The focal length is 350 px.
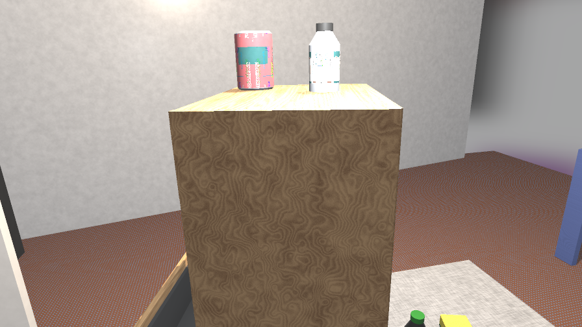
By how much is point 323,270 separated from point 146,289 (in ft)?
8.338

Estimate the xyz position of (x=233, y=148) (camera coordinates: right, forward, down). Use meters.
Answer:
(-0.072, 0.435, -0.019)

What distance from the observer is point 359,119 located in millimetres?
410

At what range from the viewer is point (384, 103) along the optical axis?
17.92 inches

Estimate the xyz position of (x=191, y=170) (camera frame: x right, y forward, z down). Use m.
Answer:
(-0.128, 0.449, 0.010)

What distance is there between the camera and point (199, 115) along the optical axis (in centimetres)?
42.6

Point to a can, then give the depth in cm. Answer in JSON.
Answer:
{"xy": [254, 60], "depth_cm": 65.8}

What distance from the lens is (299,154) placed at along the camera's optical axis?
43.0 cm

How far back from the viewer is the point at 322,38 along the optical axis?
0.592 metres

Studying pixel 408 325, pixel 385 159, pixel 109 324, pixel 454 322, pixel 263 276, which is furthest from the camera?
pixel 109 324

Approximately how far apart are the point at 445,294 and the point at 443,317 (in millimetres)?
157

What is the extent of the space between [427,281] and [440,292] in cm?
5.7

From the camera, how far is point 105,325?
226.5cm

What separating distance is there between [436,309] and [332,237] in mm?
748

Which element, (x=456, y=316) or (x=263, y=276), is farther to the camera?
(x=456, y=316)

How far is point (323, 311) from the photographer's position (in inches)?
19.52

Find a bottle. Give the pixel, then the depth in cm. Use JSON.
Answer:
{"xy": [324, 60], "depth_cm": 59.5}

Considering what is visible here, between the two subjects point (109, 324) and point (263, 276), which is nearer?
point (263, 276)

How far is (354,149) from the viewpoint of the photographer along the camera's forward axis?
42.2 cm
